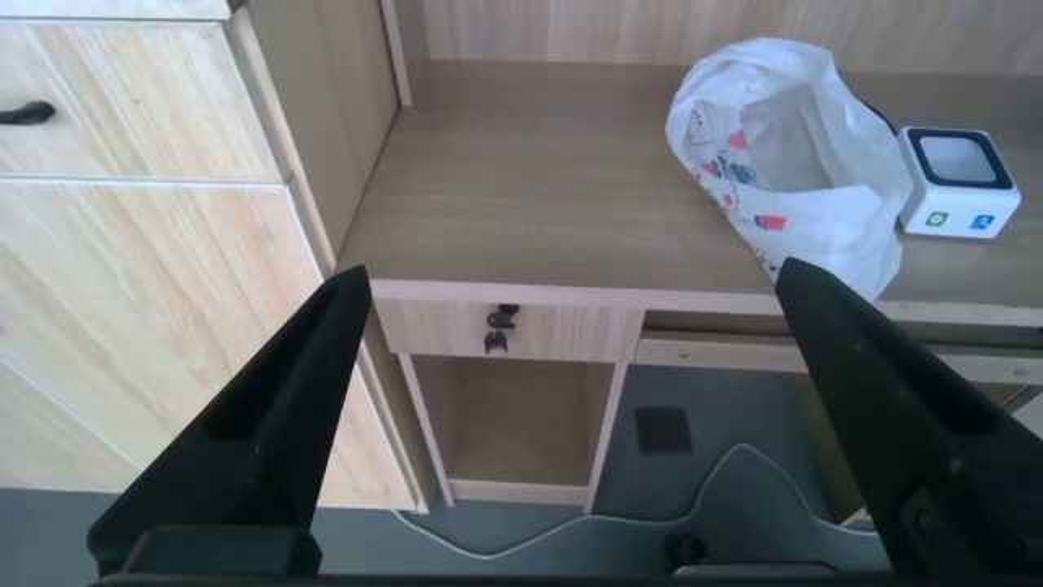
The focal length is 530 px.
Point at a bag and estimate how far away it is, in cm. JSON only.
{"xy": [784, 145], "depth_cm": 64.9}
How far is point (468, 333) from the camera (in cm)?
58.5
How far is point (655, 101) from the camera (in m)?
0.727
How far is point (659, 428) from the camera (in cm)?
111.7
